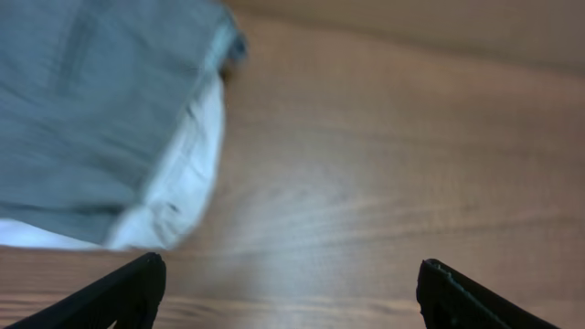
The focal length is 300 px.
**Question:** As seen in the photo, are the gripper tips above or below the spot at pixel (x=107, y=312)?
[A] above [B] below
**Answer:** A

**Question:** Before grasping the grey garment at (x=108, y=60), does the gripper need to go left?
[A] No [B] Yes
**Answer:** B

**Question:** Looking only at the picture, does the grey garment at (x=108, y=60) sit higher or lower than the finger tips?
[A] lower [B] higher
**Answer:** B

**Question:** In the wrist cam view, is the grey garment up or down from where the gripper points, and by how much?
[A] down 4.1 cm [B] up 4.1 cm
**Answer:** B

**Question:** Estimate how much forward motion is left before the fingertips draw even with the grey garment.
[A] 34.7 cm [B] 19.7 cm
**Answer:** B

